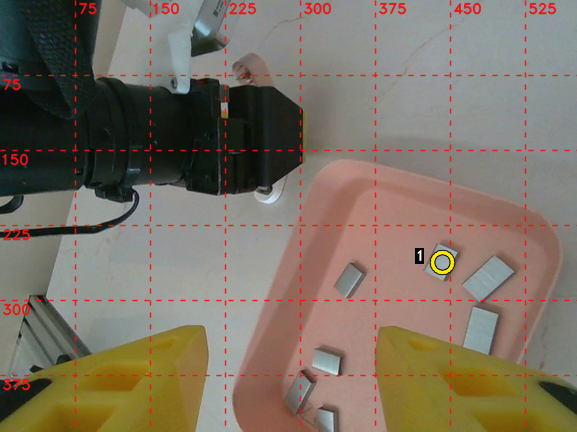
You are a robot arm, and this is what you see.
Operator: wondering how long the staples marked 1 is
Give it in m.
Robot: 0.018 m
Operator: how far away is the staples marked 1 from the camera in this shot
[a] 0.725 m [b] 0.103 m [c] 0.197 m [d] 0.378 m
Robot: c
